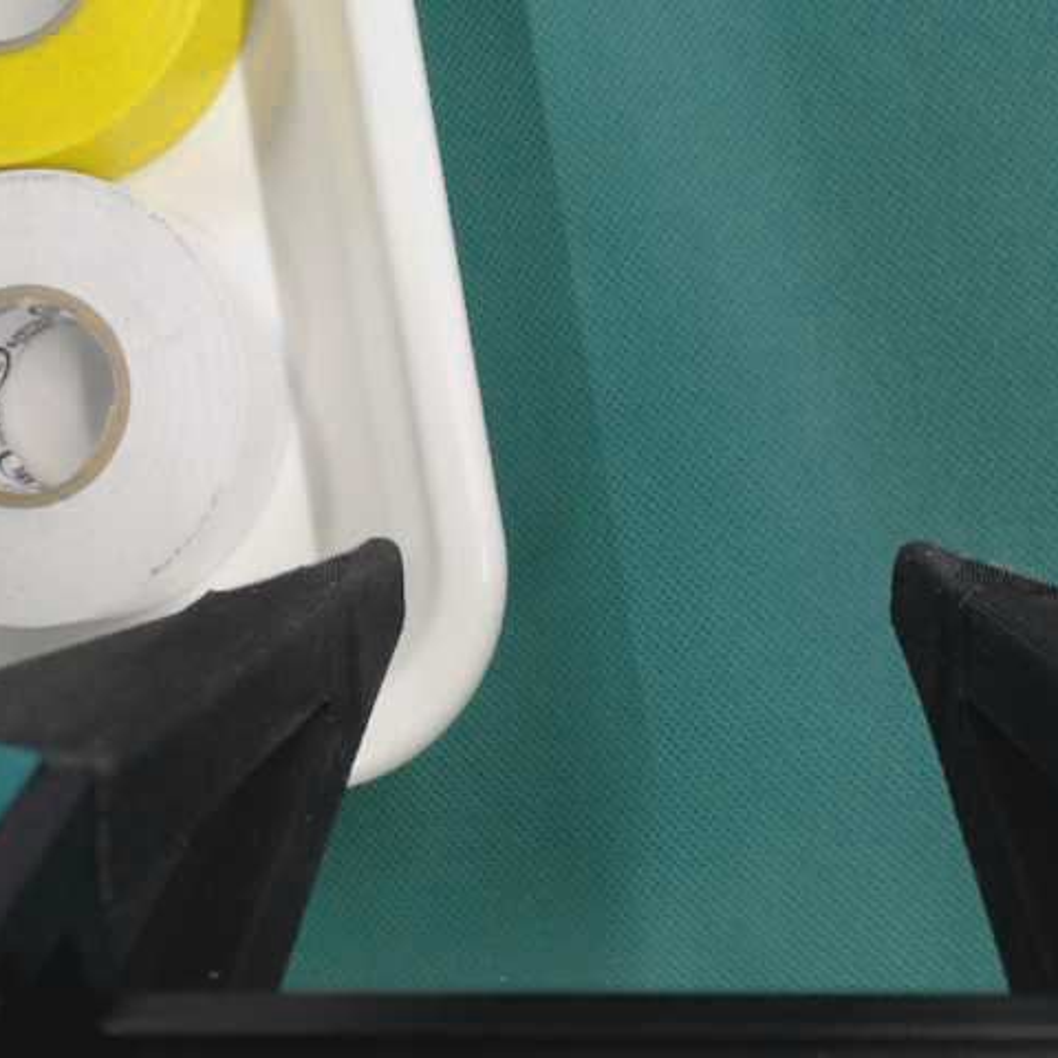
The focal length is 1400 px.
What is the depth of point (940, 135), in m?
0.228
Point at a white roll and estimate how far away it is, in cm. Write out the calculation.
Position in the image: (29, 254)
Edge pixels: (103, 184), (103, 618)
Size in the image = 618 - 184 = 434 px
Actual size ≈ 7.0 cm
Distance = focal length × actual size / size in the image = 1400 × 7.0 / 434 = 22.6 cm
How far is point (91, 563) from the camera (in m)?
0.225
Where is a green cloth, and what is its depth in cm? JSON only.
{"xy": [840, 281], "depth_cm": 22.9}
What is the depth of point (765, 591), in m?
0.229
